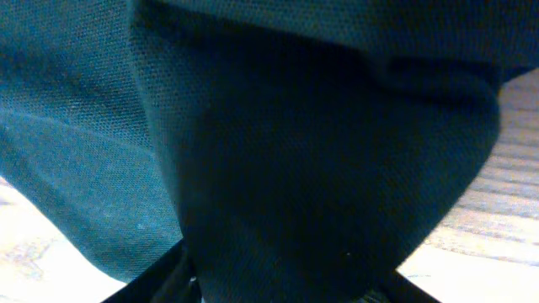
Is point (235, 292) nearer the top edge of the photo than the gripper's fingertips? no
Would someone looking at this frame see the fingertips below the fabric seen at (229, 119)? yes
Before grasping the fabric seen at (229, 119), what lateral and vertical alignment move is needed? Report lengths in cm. 1 centimetre left, 5 centimetres up
